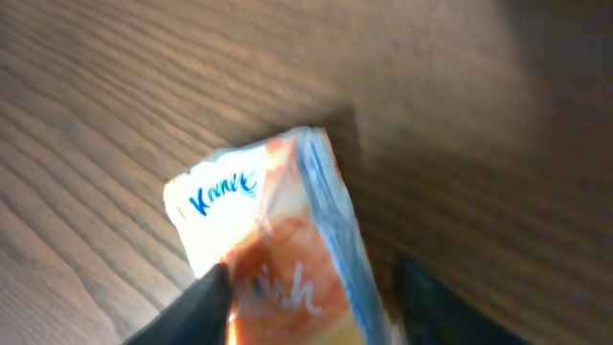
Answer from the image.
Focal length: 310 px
My hand camera: how far up or down to the packet @ column 260, row 220 from my aim? Tell me briefly.
Answer:
0.9 inches up.
